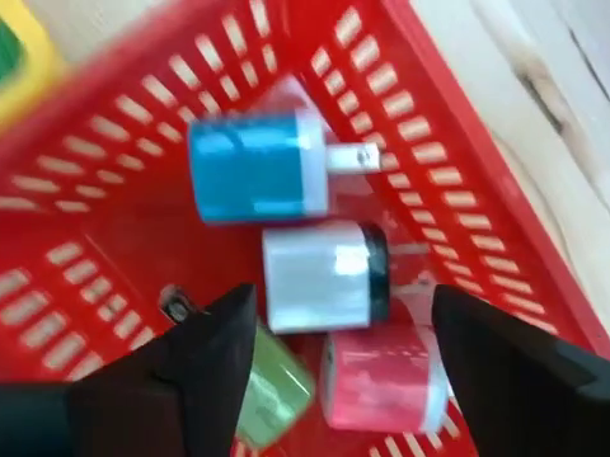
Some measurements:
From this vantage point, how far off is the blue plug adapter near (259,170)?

0.108 meters.

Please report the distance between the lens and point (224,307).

0.089 meters.

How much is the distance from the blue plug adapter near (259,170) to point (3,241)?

0.064 meters.

